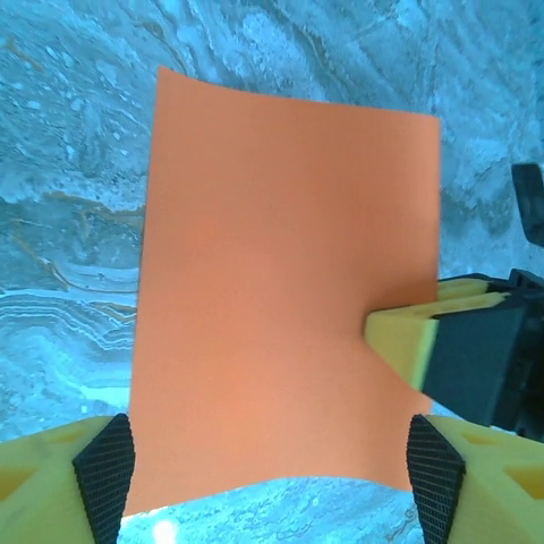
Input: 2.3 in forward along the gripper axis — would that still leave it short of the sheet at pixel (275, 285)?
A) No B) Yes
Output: B
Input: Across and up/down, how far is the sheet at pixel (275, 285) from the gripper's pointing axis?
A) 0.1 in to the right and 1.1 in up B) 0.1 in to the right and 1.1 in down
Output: B
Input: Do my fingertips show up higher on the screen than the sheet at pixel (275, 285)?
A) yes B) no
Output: B
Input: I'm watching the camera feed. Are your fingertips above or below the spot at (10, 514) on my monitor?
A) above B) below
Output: A
